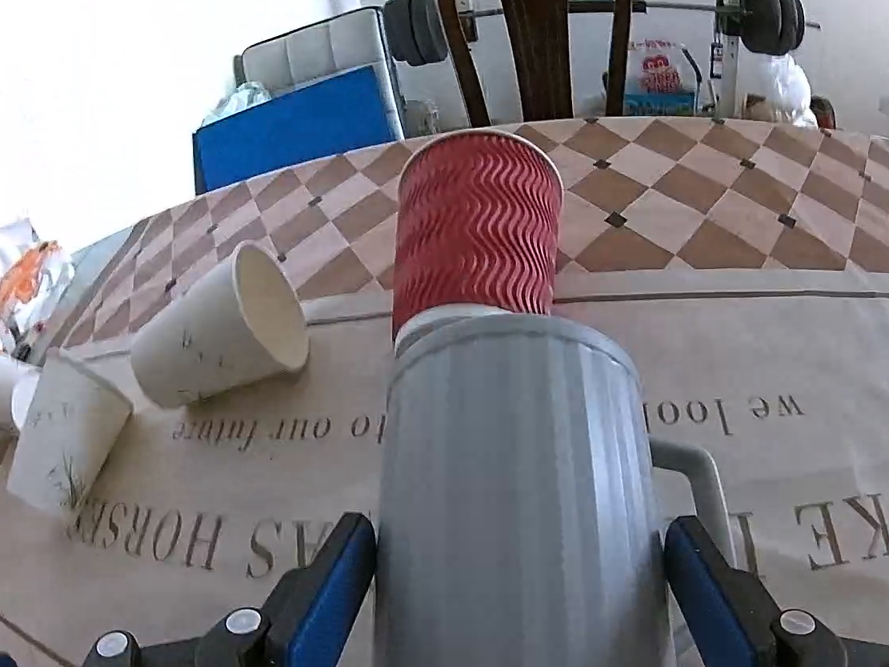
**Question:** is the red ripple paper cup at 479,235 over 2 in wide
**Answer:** yes

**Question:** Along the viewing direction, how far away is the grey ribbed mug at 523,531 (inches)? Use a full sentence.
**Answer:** The estimated depth of the grey ribbed mug at 523,531 from the camera is 3.7 in.

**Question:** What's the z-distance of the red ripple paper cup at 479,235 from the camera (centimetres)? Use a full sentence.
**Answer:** The camera sees the red ripple paper cup at 479,235 at a depth of 19.6 cm.

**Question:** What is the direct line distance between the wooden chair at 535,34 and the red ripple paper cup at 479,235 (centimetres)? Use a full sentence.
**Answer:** The Euclidean distance from the wooden chair at 535,34 to the red ripple paper cup at 479,235 measures 100.5 cm.

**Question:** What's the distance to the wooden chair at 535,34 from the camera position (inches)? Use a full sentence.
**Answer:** From the lens, the wooden chair at 535,34 is about 34.8 in away.

